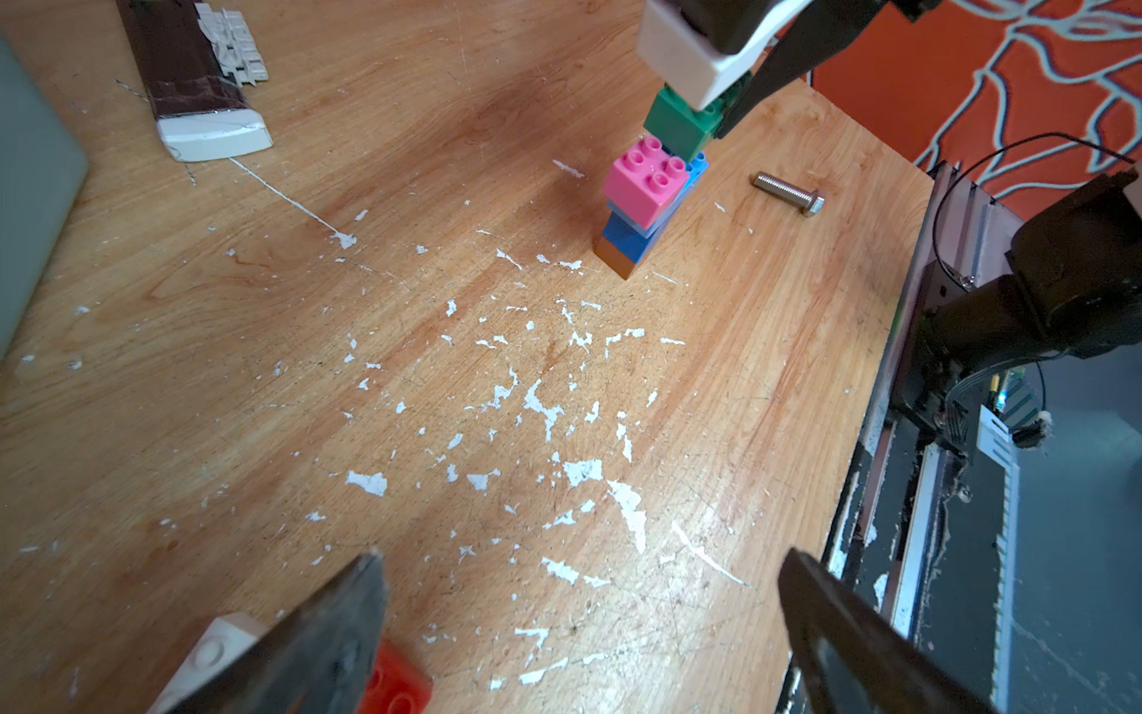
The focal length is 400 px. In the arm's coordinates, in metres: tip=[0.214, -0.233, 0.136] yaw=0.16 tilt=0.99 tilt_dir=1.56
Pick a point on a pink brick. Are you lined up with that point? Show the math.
Pink brick: pixel (648, 174)
Spot straight below the gripper: (515, 573)
Gap right in the picture ≈ 0.045 m
Gap up in the picture ≈ 0.170 m
Picture right, in the arm's axes = (cos(yaw), sin(yaw)) = (cos(0.16), sin(0.16)) = (0.987, 0.159)
Picture up, in the arm's axes = (-sin(yaw), cos(yaw)) = (-0.159, 0.987)
Move = gap right × picture right + gap up × picture up = 0.045 × (0.987, 0.159) + 0.170 × (-0.159, 0.987) = (0.017, 0.175) m
Target = tip + move = (0.214, -0.233) + (0.017, 0.175) = (0.231, -0.058) m
Distance to move = √(0.017² + 0.175²) = 0.176 m
Lined up (within 0.02 m)? 0.176 ≥ 0.02, so no
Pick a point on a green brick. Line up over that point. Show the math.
Green brick: pixel (684, 127)
Spot straight below the gripper: (515, 573)
Gap right in the picture ≈ 0.056 m
Gap up in the picture ≈ 0.182 m
Picture right, in the arm's axes = (cos(yaw), sin(yaw)) = (cos(0.16), sin(0.16)) = (0.987, 0.159)
Picture up, in the arm's axes = (-sin(yaw), cos(yaw)) = (-0.159, 0.987)
Move = gap right × picture right + gap up × picture up = 0.056 × (0.987, 0.159) + 0.182 × (-0.159, 0.987) = (0.026, 0.189) m
Target = tip + move = (0.214, -0.233) + (0.026, 0.189) = (0.240, -0.044) m
Distance to move = √(0.026² + 0.189²) = 0.191 m
Already lined up (within 0.02 m)? 0.191 ≥ 0.02, so no
